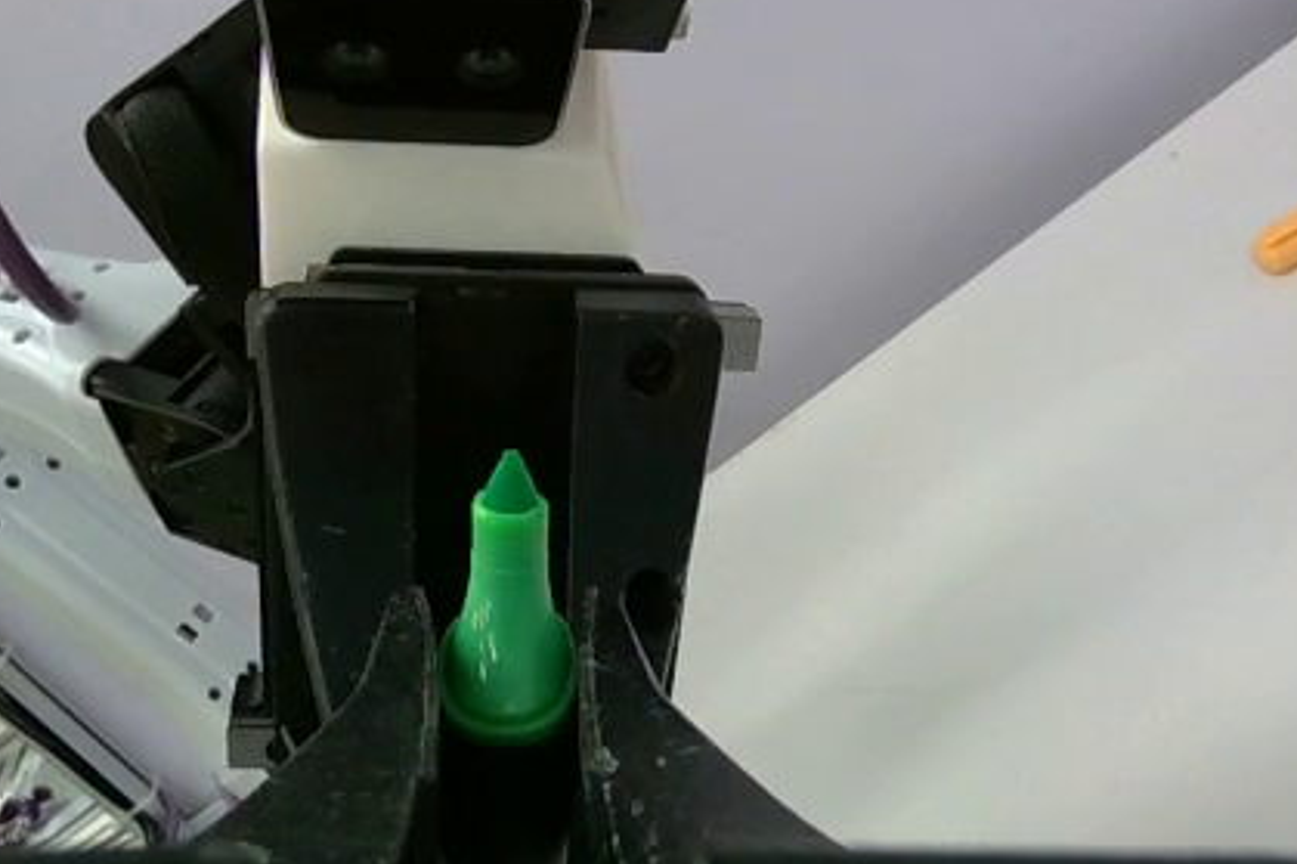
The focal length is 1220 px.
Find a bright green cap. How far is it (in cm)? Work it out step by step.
Pixel: (506, 648)
Edge pixels: (507, 453), (507, 741)
Span in pixels = 741 - 453 = 288 px
Physical span ≈ 2.9 cm
Distance from the camera = focal length × physical span / span in pixels = 1220 × 2.9 / 288 = 12.3 cm
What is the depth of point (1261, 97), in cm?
71.4
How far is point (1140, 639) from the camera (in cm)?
47.1
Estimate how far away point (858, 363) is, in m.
0.77
